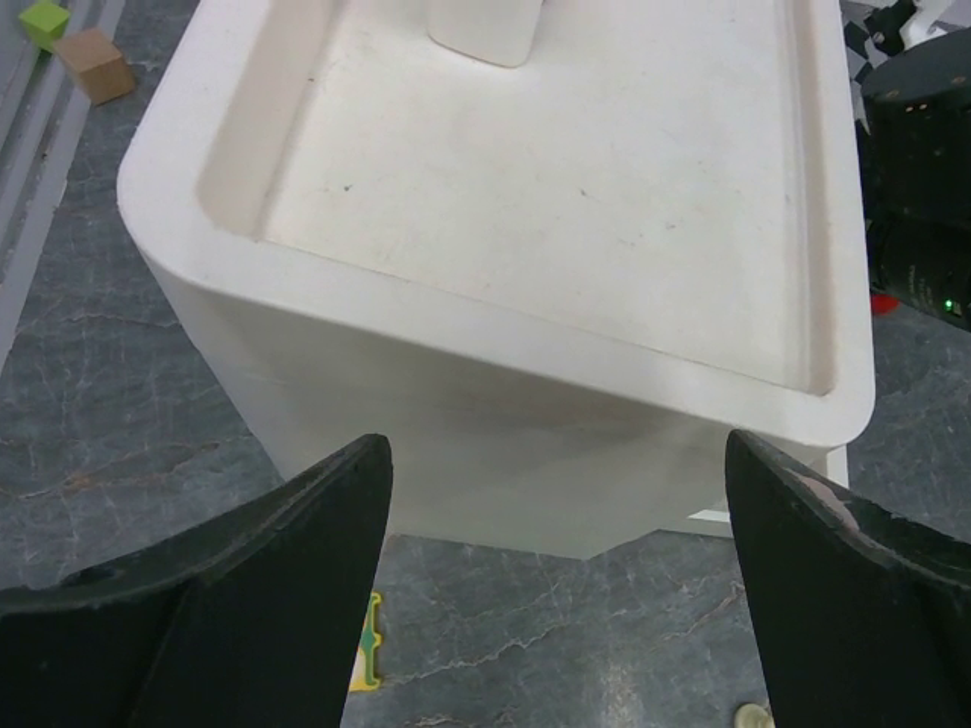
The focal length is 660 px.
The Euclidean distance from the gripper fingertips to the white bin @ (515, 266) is 6.2 centimeters.
